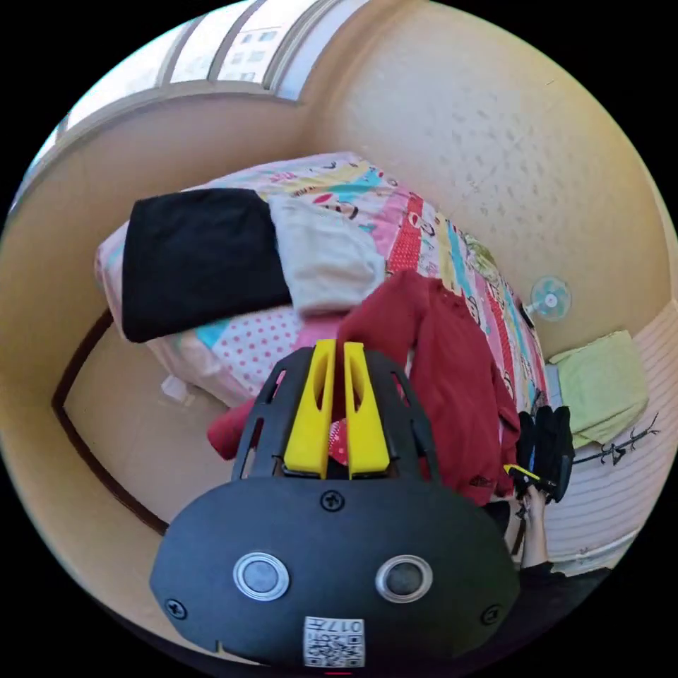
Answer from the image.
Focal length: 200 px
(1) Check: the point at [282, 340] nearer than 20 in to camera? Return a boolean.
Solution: true
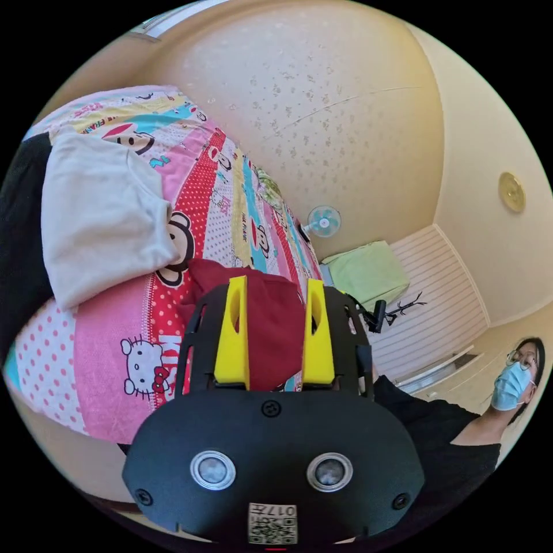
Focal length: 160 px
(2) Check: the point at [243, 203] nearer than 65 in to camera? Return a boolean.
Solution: true
